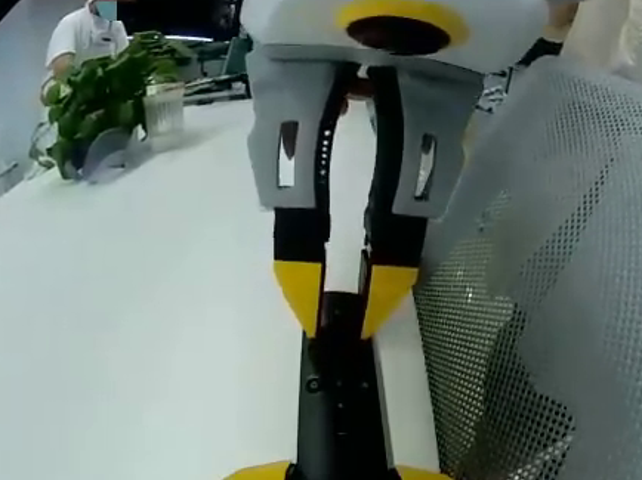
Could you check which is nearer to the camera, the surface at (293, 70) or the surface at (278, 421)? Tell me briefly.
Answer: The surface at (293, 70).
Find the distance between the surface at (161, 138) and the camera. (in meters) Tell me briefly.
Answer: 0.561 m from the camera.
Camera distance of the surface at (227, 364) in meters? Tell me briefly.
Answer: Maybe 0.152 m.
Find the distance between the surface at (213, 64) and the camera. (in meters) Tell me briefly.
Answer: That's 4.703 m.
